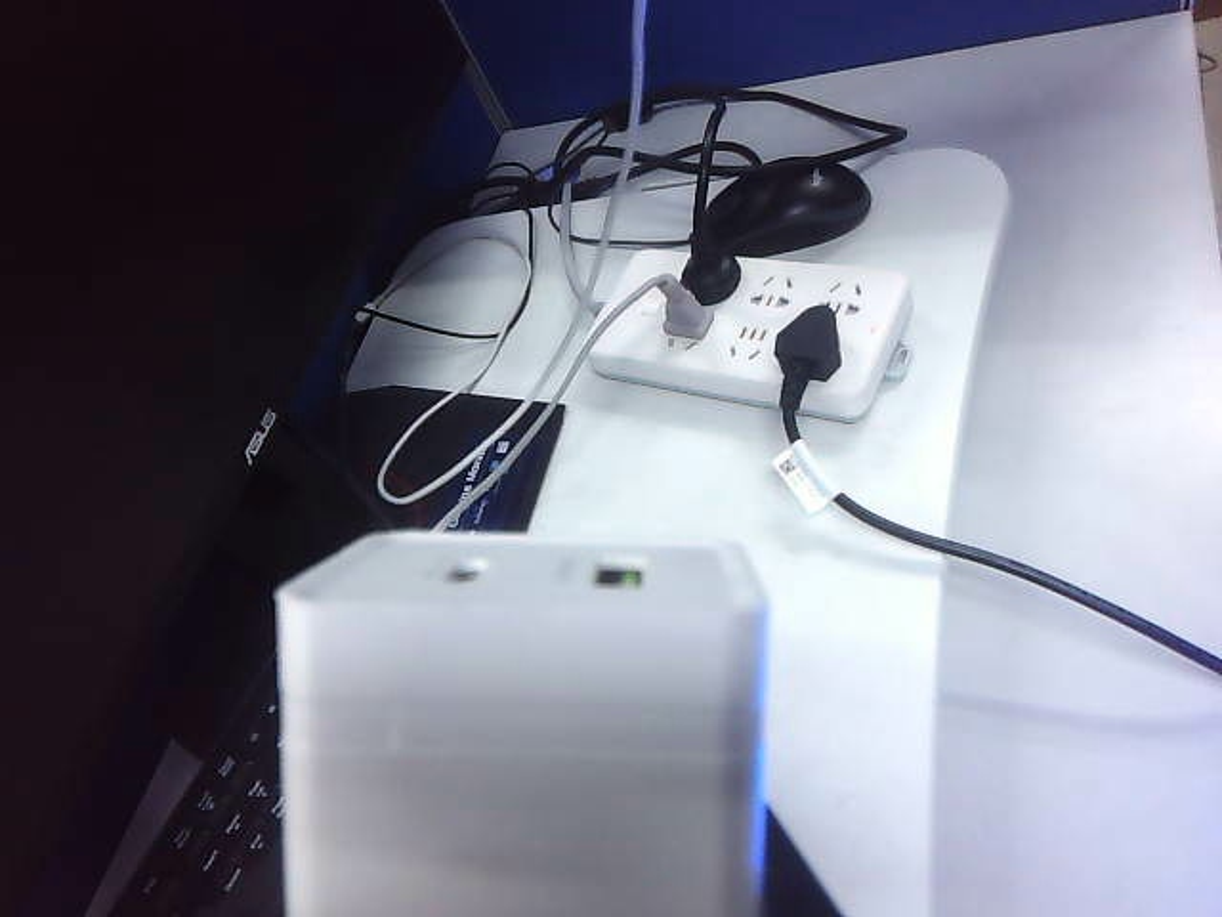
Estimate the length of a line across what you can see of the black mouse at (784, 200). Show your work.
True size ~ 5.7 cm
Edge pixels: (774, 162), (798, 247)
Size in pixels = sqrt((798 - 774)**2 + (247 - 162)**2) = 88 px
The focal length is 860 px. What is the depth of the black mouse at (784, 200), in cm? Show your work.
Depth = focal length * true size / size in pixels = 860 * 5.7 / 88 = 55.7 cm
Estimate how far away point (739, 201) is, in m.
0.566
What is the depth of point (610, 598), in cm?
7.5
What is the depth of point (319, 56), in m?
0.453
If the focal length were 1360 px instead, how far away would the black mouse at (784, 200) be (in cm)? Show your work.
Depth = focal length * true size / size in pixels = 1360 * 5.7 / 88 = 88.1 cm
